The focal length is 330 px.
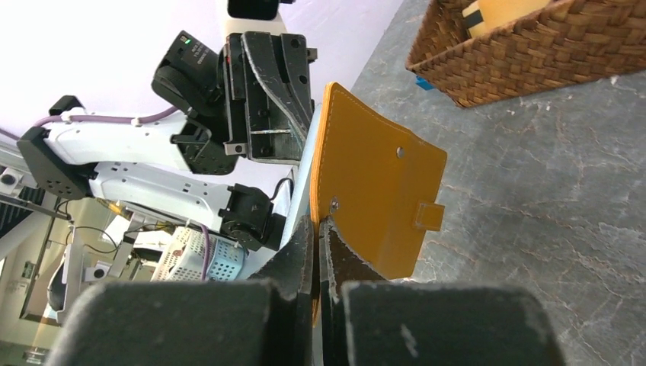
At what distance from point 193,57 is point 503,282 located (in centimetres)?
31.9

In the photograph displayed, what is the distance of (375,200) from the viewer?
16.4cm

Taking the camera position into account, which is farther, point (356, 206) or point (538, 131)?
point (538, 131)

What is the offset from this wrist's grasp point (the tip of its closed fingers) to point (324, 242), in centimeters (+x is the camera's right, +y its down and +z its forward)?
(0.3, 0.2, -4.2)

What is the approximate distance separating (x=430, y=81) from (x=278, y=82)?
0.162m

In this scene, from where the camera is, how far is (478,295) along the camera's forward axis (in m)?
0.033

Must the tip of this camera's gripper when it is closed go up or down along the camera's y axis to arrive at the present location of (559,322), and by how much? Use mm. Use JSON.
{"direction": "down", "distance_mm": 64}

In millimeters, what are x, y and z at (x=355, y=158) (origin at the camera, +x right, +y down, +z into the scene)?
(15, -12, 150)

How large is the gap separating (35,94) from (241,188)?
1.731 feet

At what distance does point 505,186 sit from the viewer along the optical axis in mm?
262

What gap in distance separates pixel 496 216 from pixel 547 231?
4.2cm

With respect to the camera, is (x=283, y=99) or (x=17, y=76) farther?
(x=17, y=76)

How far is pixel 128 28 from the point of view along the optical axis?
660 millimetres

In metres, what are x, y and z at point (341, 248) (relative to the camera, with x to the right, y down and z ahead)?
(0.006, 0.020, 0.102)

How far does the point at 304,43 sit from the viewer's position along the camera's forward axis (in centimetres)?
26.7

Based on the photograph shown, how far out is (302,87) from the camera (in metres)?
0.249

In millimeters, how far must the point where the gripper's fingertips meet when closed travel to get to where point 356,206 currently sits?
20

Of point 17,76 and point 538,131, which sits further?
point 17,76

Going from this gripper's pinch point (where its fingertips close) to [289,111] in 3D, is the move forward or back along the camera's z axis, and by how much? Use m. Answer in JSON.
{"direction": "forward", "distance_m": 0.079}

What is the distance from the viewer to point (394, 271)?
0.612 feet

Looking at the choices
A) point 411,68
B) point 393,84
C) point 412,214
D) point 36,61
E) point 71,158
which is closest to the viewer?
point 412,214

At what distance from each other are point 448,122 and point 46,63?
0.779 metres

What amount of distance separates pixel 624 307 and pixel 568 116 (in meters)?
0.135

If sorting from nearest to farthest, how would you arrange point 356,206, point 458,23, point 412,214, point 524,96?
point 356,206
point 412,214
point 524,96
point 458,23

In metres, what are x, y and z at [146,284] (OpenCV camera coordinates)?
(-0.018, 0.010, 0.034)

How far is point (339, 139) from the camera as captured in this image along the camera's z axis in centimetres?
14.1

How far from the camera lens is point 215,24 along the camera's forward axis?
2.244ft
